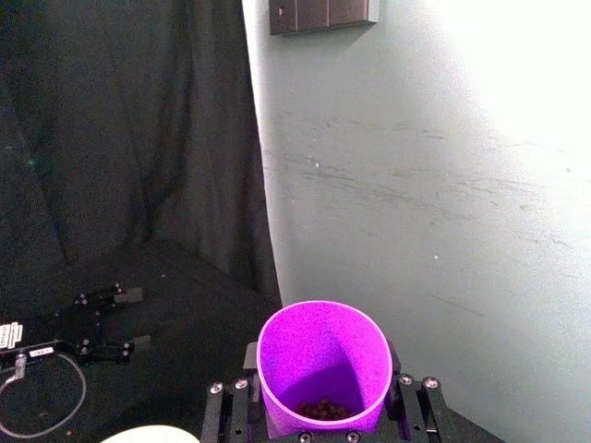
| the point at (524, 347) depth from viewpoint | 64.6 cm |
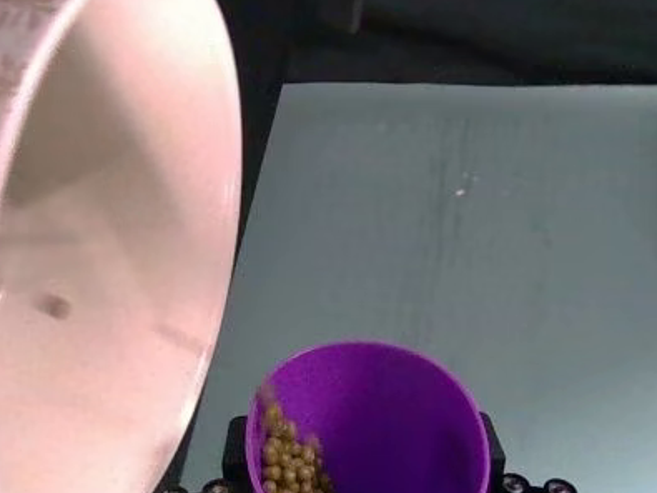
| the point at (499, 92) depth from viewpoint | 89.0 cm |
